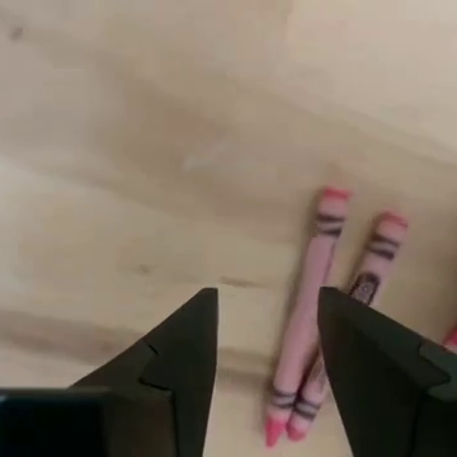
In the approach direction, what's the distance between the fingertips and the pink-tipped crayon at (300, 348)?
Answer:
18 millimeters
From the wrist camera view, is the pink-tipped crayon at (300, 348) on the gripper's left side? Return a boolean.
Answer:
false
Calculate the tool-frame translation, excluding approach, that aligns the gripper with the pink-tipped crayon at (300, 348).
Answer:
right by 11 millimeters, down by 28 millimeters
